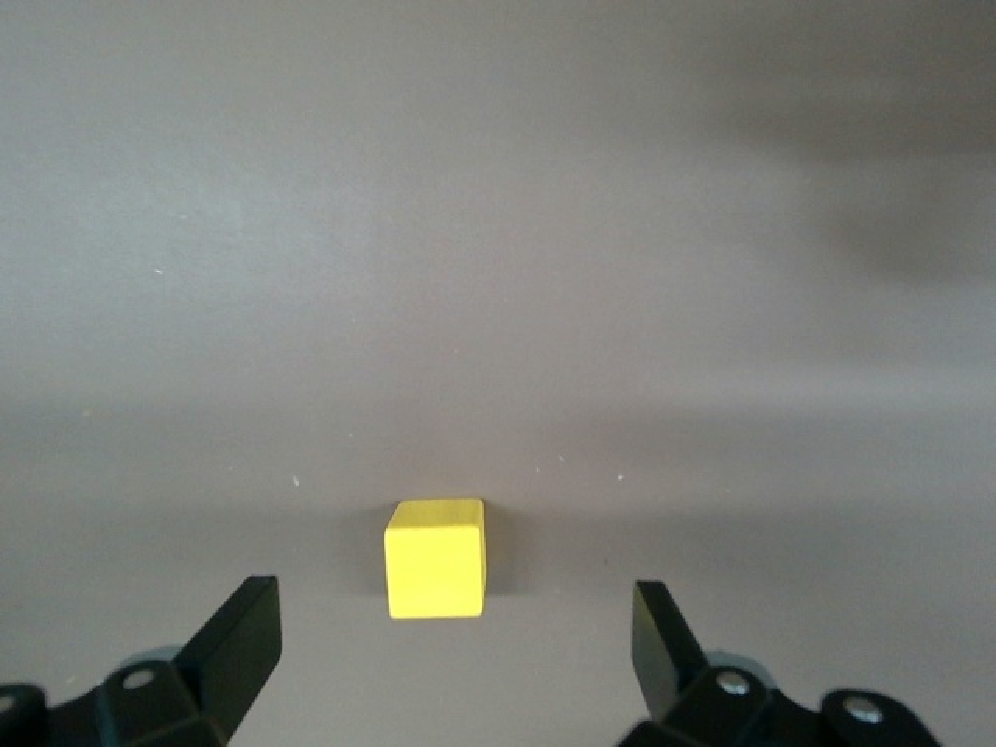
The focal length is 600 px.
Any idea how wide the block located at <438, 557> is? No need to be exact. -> 5 cm
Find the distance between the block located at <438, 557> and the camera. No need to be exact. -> The depth is 31 cm.
